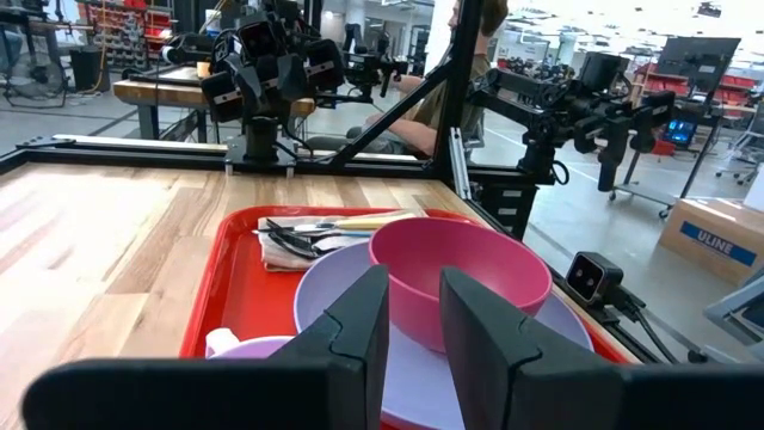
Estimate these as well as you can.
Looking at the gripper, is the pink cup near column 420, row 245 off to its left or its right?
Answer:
right
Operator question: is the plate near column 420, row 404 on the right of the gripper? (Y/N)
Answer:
Y
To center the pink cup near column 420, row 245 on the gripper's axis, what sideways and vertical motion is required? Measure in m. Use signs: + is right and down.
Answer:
(0.025, 0.100)
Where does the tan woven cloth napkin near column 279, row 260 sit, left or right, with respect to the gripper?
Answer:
left
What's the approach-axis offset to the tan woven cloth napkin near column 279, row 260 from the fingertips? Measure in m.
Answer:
0.285
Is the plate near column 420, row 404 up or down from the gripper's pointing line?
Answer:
down
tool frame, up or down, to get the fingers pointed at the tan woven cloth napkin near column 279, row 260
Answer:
down
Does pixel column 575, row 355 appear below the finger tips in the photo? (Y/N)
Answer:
Y
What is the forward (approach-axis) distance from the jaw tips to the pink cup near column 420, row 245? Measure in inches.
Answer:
10.0
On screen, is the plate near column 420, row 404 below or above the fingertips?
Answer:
below
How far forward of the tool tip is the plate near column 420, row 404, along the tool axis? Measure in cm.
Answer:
11.8
